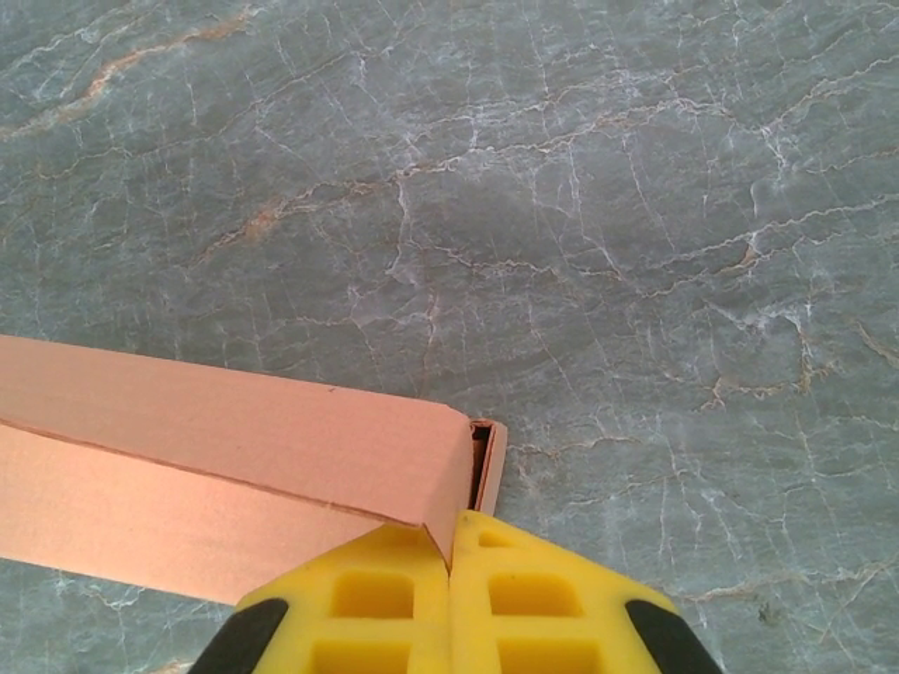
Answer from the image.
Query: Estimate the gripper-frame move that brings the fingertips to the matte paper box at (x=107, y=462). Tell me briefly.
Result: Estimate: 6 centimetres left, 1 centimetre up and 0 centimetres forward.
